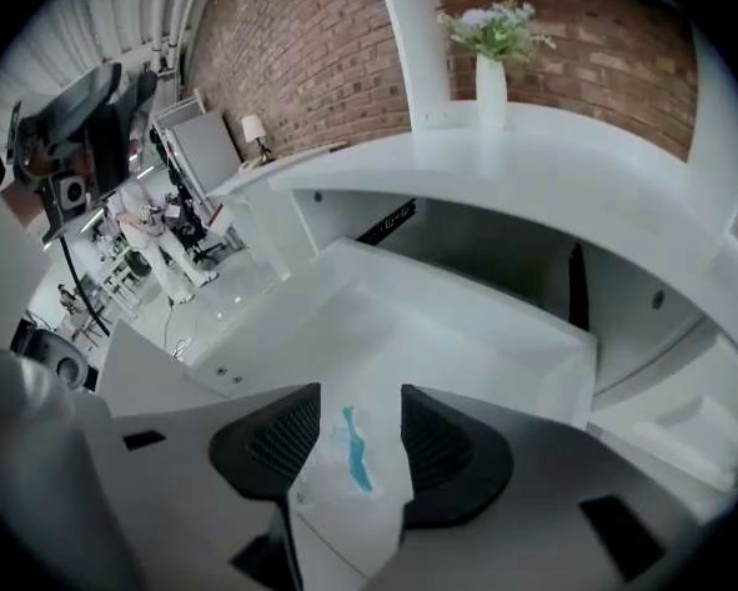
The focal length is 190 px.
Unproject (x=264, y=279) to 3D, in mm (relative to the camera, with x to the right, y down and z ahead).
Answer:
(-854, -132, 1405)

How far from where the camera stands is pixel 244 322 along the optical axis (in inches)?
8.40

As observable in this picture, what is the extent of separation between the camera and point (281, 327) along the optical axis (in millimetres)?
259

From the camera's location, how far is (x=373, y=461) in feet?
0.506

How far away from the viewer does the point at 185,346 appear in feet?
3.432

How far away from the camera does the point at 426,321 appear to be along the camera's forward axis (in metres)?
0.254

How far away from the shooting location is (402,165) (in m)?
0.101

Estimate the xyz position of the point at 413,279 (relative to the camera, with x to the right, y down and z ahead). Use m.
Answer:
(0.054, -0.019, 0.224)

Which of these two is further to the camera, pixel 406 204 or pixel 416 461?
pixel 406 204

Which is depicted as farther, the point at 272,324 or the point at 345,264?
the point at 345,264

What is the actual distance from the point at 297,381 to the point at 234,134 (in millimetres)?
2461

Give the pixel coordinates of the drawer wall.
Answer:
(545, 349)

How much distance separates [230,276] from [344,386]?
1900 millimetres

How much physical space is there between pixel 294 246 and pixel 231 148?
1722mm

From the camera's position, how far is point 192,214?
1530 mm

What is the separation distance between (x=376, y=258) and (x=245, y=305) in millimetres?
1357

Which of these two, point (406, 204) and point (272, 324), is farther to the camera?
point (406, 204)

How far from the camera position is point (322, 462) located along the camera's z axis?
0.518ft
